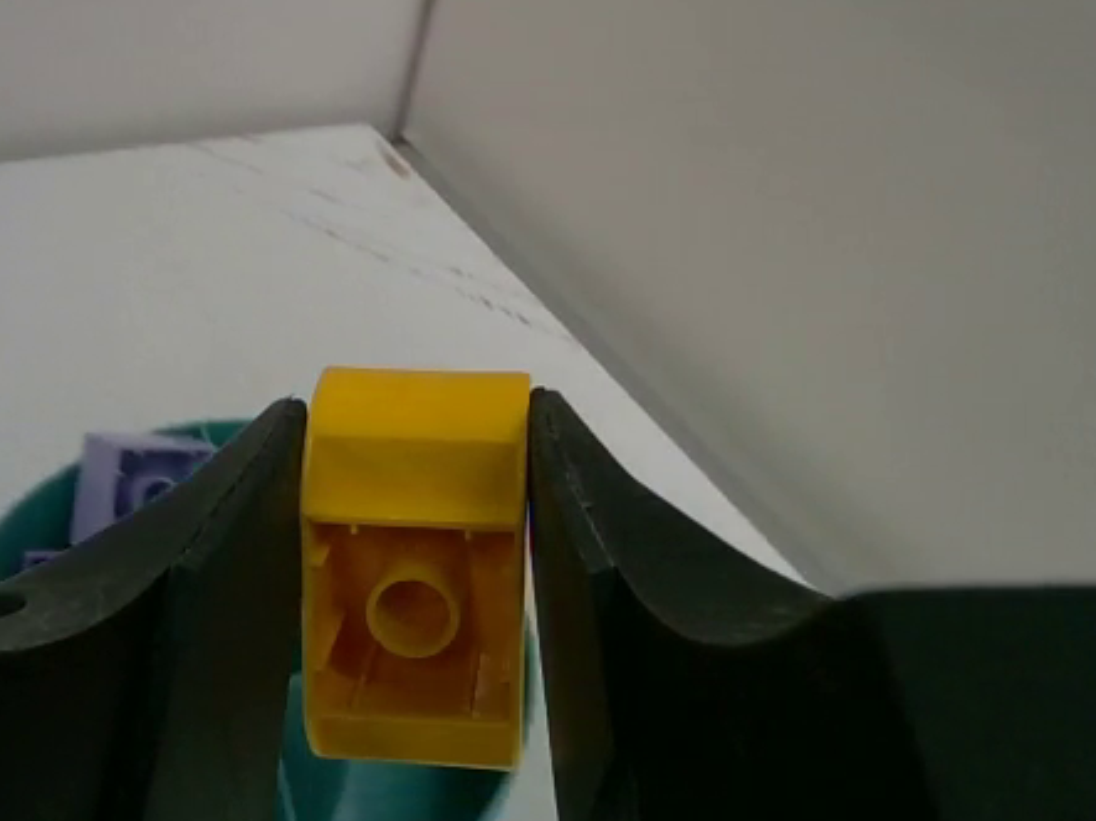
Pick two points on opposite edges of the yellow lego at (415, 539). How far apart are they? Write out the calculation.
Actual span ≈ 5.6 cm
Endpoints: (411, 763), (418, 373)
Span in the image = √((418 − 411)² + (763 − 373)²) = 390 px
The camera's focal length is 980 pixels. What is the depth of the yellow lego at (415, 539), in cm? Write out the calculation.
Distance = focal length × actual span / span in the image = 980 × 5.6 / 390 = 14.1 cm
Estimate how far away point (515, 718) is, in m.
0.14
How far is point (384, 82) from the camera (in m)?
0.68
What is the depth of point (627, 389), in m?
0.51
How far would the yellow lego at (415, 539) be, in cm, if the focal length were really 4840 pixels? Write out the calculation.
Distance = focal length × actual span / span in the image = 4840 × 5.6 / 390 = 69.5 cm
